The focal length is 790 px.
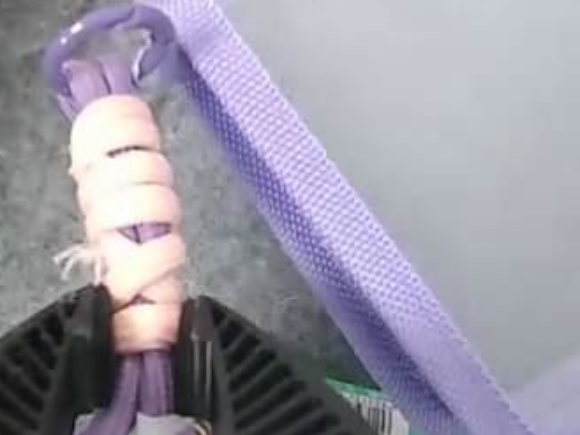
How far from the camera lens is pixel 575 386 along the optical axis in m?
0.201

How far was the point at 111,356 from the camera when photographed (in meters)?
0.123

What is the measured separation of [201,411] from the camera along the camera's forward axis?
0.118 m

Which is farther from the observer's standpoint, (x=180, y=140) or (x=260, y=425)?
(x=180, y=140)

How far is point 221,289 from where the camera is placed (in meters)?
0.188

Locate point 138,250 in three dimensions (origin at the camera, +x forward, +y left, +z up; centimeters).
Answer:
(12.4, 2.4, -0.5)

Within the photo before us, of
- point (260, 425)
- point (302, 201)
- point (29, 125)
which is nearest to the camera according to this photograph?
point (260, 425)

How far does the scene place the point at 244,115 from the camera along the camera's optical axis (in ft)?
0.447

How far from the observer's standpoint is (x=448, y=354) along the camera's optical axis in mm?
140

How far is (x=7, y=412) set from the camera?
3.82 inches

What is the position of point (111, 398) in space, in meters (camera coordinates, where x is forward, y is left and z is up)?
(0.122, 0.028, -0.028)

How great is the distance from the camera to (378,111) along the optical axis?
19.7cm

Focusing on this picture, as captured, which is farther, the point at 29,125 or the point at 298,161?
the point at 29,125

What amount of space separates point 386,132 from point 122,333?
0.097 m

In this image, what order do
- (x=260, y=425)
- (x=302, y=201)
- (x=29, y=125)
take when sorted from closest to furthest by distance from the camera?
(x=260, y=425) < (x=302, y=201) < (x=29, y=125)

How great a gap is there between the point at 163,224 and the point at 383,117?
8.7 cm

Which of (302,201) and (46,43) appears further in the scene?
(46,43)

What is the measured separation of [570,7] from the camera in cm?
20.3

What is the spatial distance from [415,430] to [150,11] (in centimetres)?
10.5

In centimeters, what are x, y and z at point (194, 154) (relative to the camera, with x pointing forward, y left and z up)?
(19.0, 2.3, 1.5)

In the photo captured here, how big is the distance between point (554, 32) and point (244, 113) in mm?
102

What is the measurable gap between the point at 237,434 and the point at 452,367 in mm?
54

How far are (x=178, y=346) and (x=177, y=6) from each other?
0.188 feet
